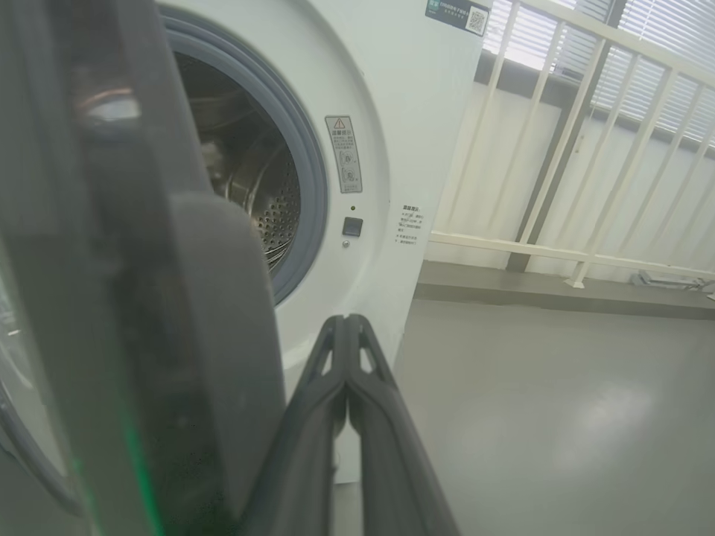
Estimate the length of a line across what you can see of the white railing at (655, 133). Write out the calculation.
Real span ≈ 83.2 cm
Endpoints: (606, 265), (683, 61)
Apparent span = √((683 − 606)² + (265 − 61)²) = 218 px
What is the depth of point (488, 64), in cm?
125.7
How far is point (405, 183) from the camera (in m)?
0.41
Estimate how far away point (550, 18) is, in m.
1.17
